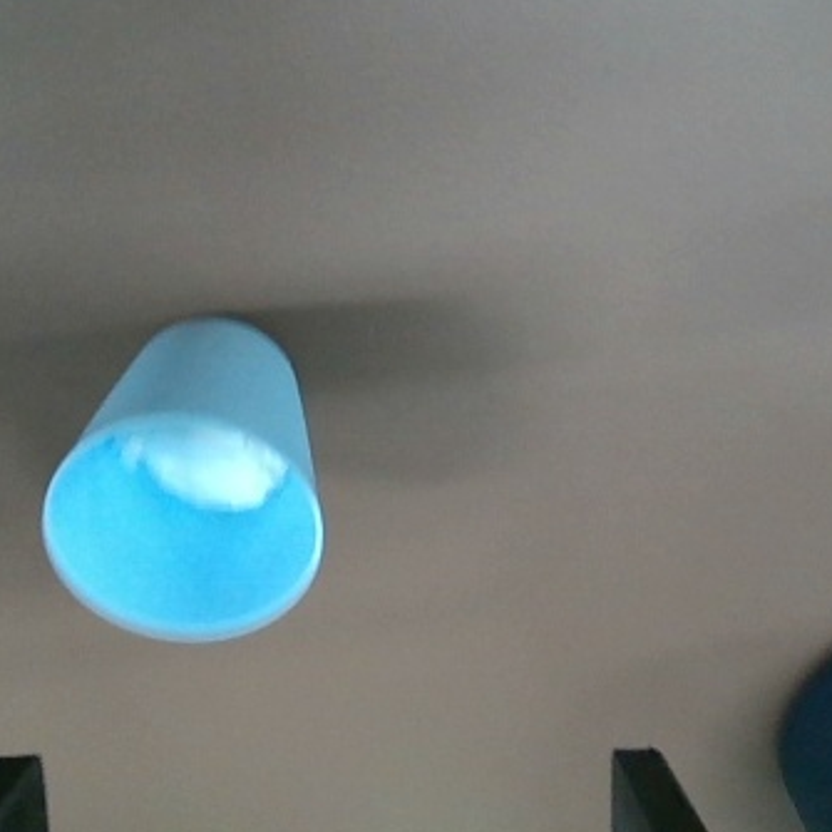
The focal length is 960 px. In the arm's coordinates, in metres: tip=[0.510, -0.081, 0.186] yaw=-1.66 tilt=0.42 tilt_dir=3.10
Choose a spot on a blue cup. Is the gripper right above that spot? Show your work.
Blue cup: pixel (182, 520)
Where the gripper would land: (342, 313)
Gap right in the picture: about -0.056 m
Gap up in the picture: about -0.058 m
Picture right, in the arm's axes = (cos(yaw), sin(yaw)) = (cos(-1.66), sin(-1.66)) = (-0.089, -0.996)
Picture up, in the arm's axes = (-sin(yaw), cos(yaw)) = (0.996, -0.089)
Move = gap right * picture right + gap up * picture up = -0.056 * (-0.089, -0.996) + (-0.058) * (0.996, -0.089) = (-0.053, 0.061) m
New position = tip + move = (0.510, -0.081) + (-0.053, 0.061) = (0.457, -0.020) m
Length of the move = sqrt((-0.053)^2 + 0.061^2) = 0.081 m
Lined up (within 0.02 m)? 0.081 >= 0.02, so no
